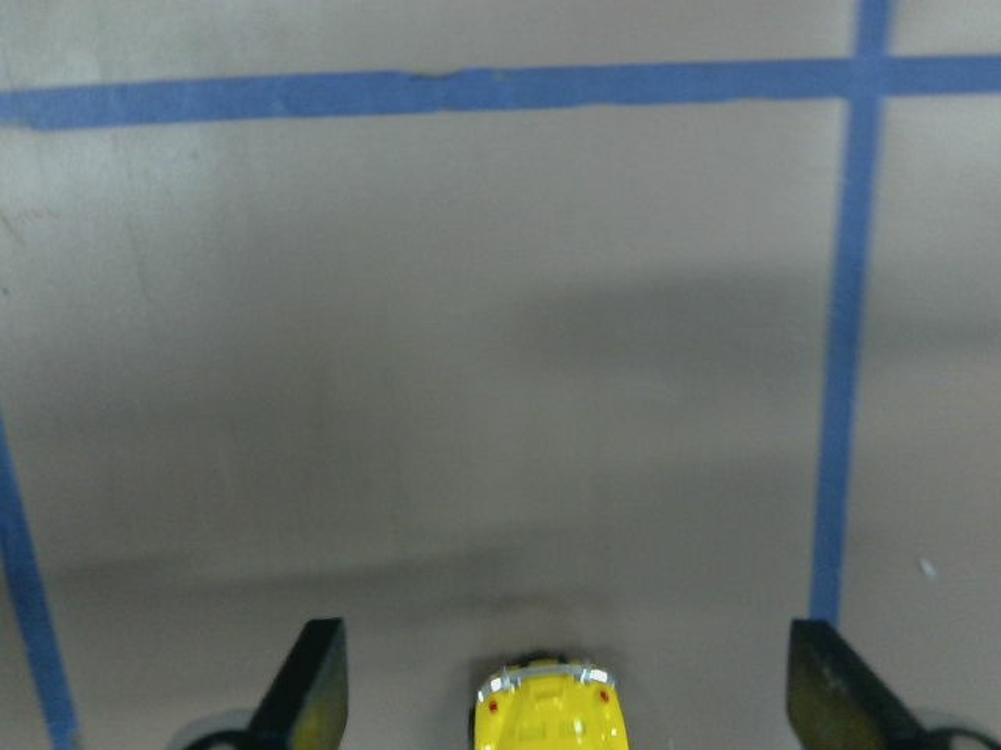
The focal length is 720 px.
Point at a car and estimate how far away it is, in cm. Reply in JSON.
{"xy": [546, 714], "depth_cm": 20.2}
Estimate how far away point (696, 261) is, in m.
0.20
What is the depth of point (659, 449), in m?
0.21
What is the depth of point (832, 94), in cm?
19.3
